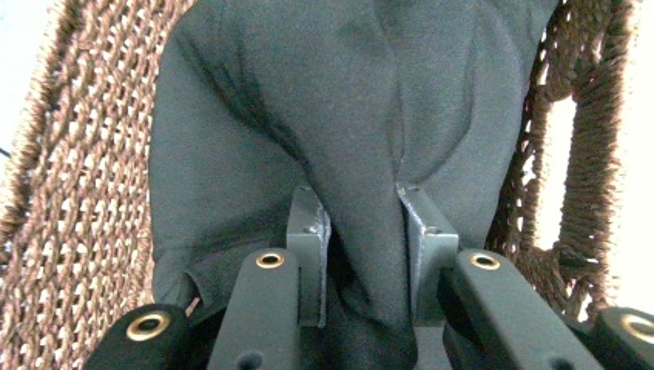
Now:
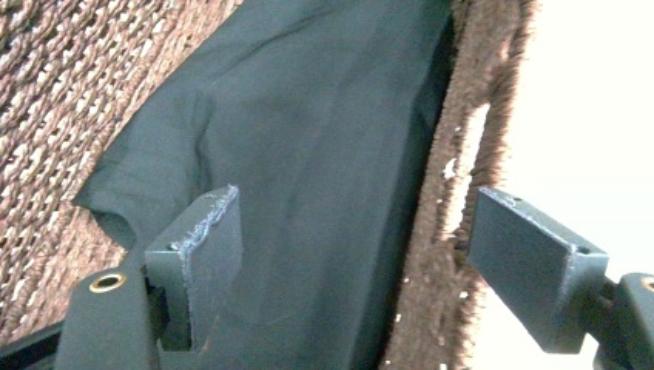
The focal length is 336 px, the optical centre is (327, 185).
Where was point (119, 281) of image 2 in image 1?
on the gripper
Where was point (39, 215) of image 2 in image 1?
[123, 258]
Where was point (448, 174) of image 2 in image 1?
[528, 176]
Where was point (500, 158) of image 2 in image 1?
[611, 176]
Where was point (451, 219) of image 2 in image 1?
[542, 226]
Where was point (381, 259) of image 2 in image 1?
hidden
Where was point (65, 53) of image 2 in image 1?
[118, 102]
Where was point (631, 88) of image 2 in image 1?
out of view
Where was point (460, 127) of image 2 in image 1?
[536, 123]
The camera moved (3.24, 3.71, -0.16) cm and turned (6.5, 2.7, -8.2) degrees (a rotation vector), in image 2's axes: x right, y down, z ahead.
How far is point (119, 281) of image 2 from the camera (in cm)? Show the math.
Same point in image 1: it moves with the camera, so can't triangulate
Depth by eye ≈ 6.4 cm
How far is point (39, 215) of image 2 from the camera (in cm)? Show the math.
Same point in image 1: (123, 258)
Lens distortion: small
Without the rotation = (123, 258) rotated by (-6.5, -2.7, 8.2) degrees = (83, 269)
Shift in y = 269 - 215 = 54 px
Pixels from centre = 269 - 185 = 84 px
Depth = (focal length × move down - pixels from centre × move ahead) / shift = (336 × 3.71 - 84 × (-0.16)) / 54 = (1246.56 - (-13.44)) / 54 = 1260 / 54 = 23.3 cm
